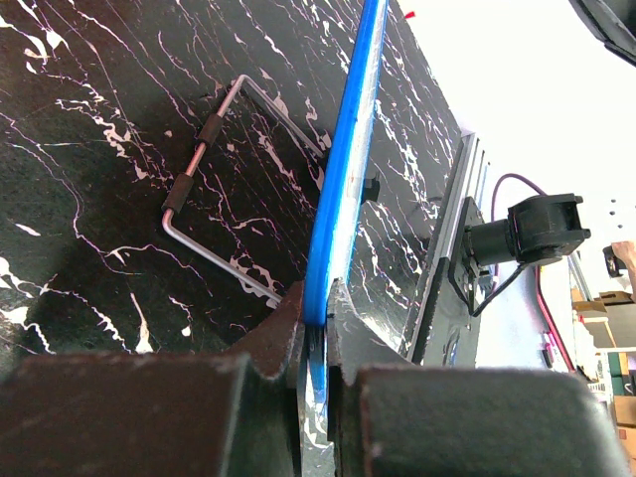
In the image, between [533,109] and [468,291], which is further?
[533,109]

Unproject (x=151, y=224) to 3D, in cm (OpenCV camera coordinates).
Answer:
(-9.7, -1.0, 22.4)

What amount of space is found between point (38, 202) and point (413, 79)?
21.92 inches

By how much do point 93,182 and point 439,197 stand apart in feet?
1.556

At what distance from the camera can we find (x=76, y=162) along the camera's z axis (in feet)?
0.658

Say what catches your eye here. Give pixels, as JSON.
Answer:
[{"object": "bent wire stand", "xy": [182, 191]}]

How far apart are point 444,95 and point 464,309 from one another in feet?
1.399

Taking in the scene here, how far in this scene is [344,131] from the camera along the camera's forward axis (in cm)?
11.5

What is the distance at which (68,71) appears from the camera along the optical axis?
0.209 m

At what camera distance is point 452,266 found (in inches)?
19.91

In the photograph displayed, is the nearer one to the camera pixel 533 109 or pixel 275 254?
pixel 275 254

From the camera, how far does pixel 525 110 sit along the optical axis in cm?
72.6

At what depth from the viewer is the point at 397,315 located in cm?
41.1

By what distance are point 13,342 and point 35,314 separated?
1.4 cm

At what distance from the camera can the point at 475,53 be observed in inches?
27.14

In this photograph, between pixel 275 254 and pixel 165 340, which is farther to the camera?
pixel 275 254

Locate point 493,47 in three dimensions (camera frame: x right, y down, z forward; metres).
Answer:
(0.306, -0.343, 0.674)

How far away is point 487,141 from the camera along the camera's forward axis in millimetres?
794
